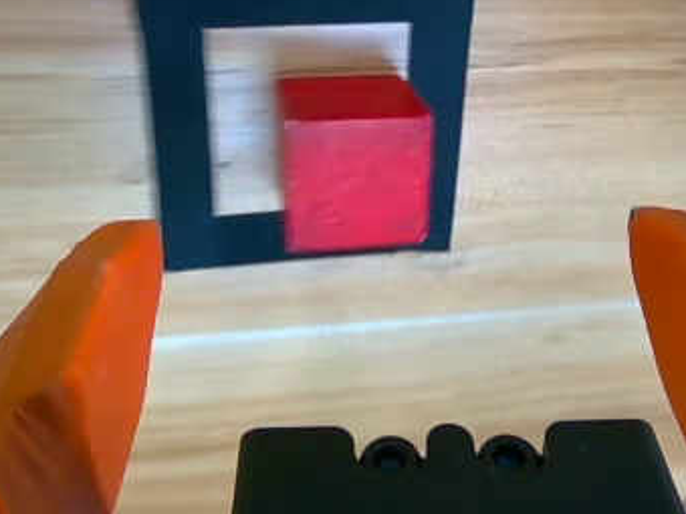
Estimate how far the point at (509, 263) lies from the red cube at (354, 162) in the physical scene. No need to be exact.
4 inches
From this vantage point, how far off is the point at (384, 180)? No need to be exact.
8 inches
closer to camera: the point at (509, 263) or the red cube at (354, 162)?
The red cube at (354, 162)
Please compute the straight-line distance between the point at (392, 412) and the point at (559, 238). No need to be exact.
4 inches
